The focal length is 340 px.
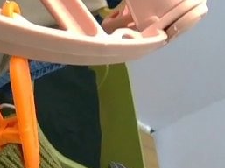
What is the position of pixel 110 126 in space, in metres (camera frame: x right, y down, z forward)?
(-0.005, 0.090, 0.730)

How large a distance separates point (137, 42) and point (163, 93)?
889mm

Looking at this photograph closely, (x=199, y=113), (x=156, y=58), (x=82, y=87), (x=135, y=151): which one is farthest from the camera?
(x=199, y=113)

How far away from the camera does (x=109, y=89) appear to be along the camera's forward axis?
789 mm

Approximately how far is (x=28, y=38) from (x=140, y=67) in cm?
82.5

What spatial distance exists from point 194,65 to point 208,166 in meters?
0.30

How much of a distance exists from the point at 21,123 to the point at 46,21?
0.990 ft

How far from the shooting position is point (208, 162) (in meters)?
1.02

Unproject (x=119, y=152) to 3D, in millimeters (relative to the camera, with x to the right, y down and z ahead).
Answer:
(13, 136, 679)

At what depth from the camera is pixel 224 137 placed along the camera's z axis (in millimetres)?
1028

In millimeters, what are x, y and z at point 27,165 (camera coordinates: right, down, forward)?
(-37, 36, 146)

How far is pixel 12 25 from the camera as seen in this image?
0.11 meters

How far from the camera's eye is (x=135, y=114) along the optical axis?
2.325 ft

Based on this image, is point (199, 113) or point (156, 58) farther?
point (199, 113)

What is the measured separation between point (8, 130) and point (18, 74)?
0.111 feet

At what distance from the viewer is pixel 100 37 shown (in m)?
0.14

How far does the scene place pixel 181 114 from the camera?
1131mm

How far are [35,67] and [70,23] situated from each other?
0.27 metres

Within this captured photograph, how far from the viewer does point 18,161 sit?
147mm

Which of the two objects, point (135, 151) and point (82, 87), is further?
point (82, 87)

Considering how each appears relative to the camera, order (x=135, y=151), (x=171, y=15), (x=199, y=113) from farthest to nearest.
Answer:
(x=199, y=113) > (x=135, y=151) > (x=171, y=15)

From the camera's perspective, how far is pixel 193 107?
1.11 m

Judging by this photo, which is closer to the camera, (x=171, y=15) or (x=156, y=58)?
(x=171, y=15)
